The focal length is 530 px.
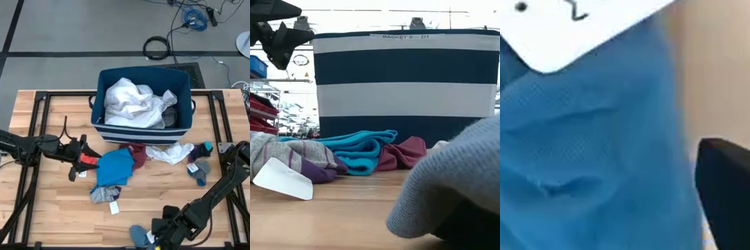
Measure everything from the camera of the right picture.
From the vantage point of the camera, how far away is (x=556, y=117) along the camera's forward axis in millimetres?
117

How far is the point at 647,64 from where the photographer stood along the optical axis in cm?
12.0

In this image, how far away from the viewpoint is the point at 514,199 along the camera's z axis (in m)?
0.129

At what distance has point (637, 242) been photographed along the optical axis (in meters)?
0.131

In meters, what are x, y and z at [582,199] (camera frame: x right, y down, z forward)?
(-0.010, 0.017, 0.124)

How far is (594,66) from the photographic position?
11.4cm

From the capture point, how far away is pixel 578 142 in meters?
0.119

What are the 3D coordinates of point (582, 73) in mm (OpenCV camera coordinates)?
(-9, -11, 113)

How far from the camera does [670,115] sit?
0.128m

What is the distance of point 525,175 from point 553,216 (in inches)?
0.46

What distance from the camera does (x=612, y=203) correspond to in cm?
12.6

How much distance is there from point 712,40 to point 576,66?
60mm

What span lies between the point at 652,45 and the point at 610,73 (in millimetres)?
13

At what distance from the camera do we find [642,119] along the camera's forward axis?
0.122 meters

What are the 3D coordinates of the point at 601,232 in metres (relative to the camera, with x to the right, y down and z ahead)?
(-0.006, 0.025, 0.129)

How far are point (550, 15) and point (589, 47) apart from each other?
0.011m
